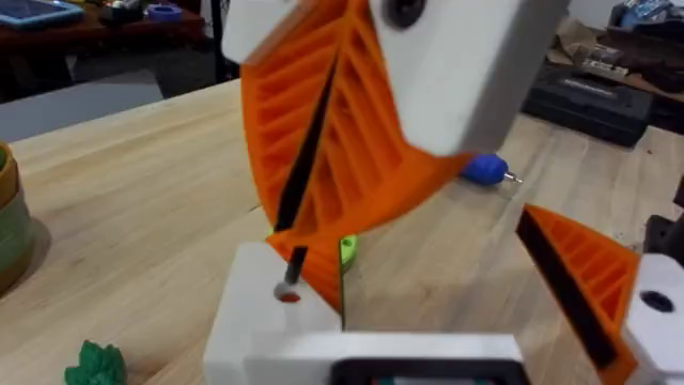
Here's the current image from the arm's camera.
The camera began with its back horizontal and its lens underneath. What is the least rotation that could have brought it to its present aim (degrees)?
54°.
